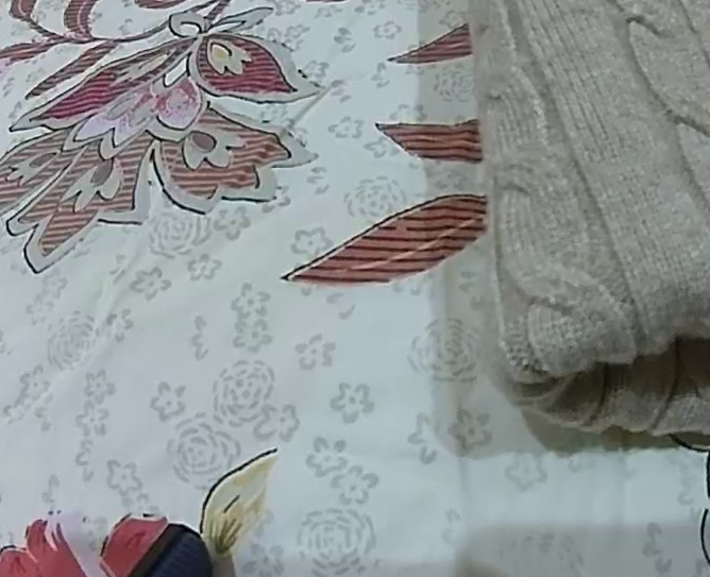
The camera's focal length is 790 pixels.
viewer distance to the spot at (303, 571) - 109 mm
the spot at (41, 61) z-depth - 203 mm
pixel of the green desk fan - Not in this picture
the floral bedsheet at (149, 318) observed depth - 140 mm
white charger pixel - No white charger in this image
